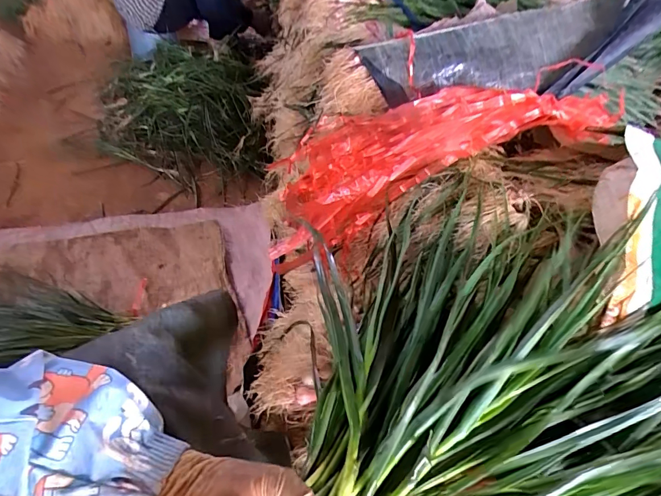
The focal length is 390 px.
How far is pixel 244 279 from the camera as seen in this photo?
0.92 meters

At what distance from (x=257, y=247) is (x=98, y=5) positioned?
38.52 inches

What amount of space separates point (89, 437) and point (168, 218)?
85.4 cm

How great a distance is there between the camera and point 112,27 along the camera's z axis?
1.31 metres

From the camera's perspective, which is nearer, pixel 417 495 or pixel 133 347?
pixel 417 495

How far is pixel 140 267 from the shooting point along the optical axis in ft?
2.98

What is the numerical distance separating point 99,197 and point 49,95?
1.574 feet

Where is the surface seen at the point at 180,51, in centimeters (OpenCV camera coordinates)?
(-43.2, -56.6, 113.2)

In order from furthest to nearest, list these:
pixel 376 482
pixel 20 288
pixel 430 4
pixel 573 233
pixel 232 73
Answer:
pixel 232 73 > pixel 20 288 > pixel 430 4 > pixel 573 233 > pixel 376 482

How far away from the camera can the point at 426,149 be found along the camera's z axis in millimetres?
550

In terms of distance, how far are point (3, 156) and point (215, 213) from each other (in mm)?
676

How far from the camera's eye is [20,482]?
24.7 centimetres

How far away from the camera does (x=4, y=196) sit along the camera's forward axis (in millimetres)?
1048

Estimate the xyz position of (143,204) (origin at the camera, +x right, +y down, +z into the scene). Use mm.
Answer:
(-532, -124, 1119)

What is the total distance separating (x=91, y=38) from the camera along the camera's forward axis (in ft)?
4.57

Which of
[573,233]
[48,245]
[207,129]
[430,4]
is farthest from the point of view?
[207,129]

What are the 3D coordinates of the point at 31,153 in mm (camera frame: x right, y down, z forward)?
(-926, -292, 1218)

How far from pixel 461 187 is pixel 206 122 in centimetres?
96.7

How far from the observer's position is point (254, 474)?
0.857ft

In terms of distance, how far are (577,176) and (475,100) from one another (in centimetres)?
17.1

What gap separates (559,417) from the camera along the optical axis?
1.104 feet

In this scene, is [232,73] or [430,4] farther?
[232,73]

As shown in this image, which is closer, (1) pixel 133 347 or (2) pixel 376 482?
(2) pixel 376 482
